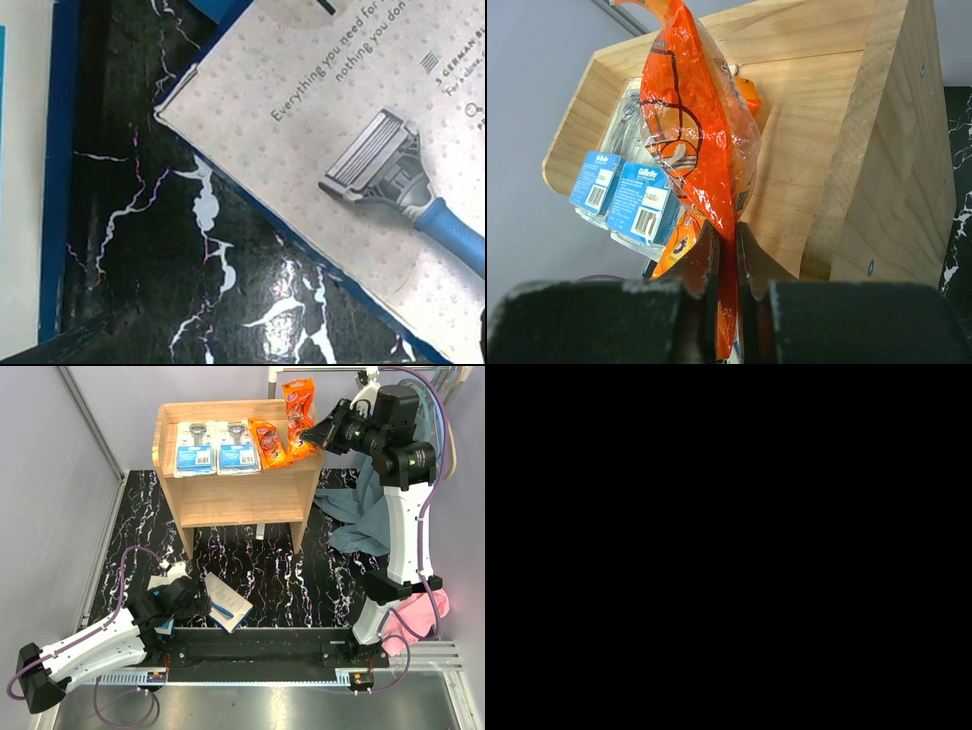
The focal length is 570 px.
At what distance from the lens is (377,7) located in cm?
15.8

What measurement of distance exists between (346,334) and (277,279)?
0.037 m

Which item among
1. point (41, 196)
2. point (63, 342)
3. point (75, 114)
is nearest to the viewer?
point (63, 342)

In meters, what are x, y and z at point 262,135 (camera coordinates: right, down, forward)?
(0.006, -0.013, 0.160)

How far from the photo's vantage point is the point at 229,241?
20.0cm

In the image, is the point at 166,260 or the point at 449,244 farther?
the point at 166,260

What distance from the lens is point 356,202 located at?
16.7 centimetres

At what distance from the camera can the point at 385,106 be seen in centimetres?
16.2

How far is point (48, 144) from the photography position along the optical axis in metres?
0.154

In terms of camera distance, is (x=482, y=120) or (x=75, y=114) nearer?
(x=482, y=120)

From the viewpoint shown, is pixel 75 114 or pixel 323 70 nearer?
pixel 323 70

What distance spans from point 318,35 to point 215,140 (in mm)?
40

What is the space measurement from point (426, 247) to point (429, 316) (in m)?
0.025

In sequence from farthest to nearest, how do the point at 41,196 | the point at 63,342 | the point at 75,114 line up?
the point at 75,114 > the point at 41,196 > the point at 63,342

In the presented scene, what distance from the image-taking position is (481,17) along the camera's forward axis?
0.530ft

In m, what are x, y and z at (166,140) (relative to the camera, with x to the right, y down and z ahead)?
(-0.024, -0.013, 0.192)

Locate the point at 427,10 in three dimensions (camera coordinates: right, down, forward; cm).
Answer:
(5.2, -4.8, 15.9)

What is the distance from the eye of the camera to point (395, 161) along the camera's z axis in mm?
165

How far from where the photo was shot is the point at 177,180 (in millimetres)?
195

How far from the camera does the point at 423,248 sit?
0.563 feet

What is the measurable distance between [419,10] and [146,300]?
12.9 centimetres

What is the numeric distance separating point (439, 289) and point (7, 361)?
128mm

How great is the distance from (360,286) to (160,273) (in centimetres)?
7.0
